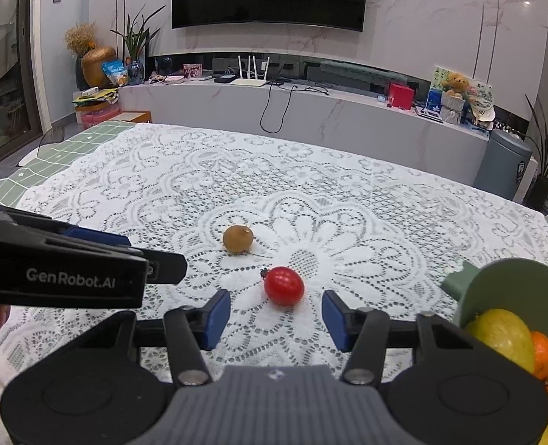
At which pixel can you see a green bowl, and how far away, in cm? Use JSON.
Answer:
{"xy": [516, 288], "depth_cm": 15.4}

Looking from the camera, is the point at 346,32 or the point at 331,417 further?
the point at 346,32

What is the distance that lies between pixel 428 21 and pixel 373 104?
0.66 m

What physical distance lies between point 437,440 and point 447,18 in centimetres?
184.1

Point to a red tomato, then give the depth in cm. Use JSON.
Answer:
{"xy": [284, 286], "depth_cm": 20.8}

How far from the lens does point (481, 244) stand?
295 millimetres

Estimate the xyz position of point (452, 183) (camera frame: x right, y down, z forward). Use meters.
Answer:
(0.313, -0.069, 0.425)

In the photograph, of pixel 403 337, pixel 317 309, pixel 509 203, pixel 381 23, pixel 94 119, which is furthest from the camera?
pixel 94 119

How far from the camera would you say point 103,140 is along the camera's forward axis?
1.695 ft

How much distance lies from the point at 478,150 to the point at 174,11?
2036 millimetres

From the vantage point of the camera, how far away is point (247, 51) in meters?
1.56

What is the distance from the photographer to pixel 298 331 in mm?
202

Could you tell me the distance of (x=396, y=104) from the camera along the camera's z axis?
4.451ft

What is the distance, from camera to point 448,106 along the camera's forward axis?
1261 mm

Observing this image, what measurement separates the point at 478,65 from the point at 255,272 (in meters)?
1.79

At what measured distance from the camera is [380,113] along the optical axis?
4.324 ft

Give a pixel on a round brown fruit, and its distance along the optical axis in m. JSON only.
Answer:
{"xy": [238, 238], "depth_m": 0.256}

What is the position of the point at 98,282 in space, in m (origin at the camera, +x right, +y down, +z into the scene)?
(-0.060, 0.020, 0.082)

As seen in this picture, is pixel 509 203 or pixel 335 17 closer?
pixel 509 203

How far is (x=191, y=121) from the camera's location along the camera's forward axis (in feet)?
5.51
